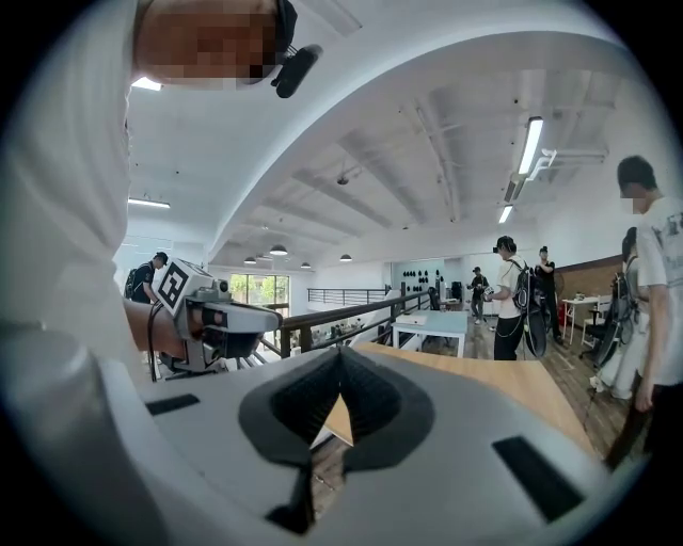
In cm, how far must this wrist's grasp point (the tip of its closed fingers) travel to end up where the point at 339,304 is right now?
711.0

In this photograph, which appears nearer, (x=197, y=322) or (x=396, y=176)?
(x=197, y=322)

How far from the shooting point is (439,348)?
250.2 centimetres

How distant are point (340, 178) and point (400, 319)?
2.26 m

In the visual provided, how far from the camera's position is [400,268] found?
671.8cm

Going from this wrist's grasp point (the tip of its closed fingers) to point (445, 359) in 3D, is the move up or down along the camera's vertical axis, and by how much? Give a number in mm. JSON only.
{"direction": "down", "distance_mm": 491}

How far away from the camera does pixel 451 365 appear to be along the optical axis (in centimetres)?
70.8

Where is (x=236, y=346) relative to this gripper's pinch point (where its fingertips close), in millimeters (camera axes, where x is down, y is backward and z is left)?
(62, -94, 149)

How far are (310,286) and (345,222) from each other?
352.0cm

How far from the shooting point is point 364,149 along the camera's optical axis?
8.418ft

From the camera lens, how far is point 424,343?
9.044 feet

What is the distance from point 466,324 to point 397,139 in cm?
294.4

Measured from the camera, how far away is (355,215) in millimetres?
5487

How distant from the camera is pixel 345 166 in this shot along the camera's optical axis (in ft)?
10.04

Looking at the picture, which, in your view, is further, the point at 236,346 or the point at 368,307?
the point at 368,307

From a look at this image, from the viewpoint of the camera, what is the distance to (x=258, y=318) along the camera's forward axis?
0.612 ft

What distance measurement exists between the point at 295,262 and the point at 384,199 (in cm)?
472.8

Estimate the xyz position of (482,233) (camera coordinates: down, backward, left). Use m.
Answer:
(-1.212, -4.356, -4.797)

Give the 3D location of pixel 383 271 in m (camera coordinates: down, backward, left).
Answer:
(0.112, -6.585, -1.764)

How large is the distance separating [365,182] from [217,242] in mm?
3827

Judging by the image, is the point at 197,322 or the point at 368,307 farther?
the point at 368,307

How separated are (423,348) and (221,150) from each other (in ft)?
15.30

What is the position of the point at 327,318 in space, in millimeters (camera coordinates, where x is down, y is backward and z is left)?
(352, -1109, 101)

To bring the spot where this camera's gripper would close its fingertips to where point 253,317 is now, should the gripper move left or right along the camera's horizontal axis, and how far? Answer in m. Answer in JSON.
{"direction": "left", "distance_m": 0.104}

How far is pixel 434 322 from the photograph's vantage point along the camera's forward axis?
1.67 m

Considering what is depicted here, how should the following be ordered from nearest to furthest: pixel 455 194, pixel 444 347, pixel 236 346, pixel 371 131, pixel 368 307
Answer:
pixel 236 346, pixel 368 307, pixel 371 131, pixel 444 347, pixel 455 194

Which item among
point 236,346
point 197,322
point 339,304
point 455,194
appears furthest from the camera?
point 339,304
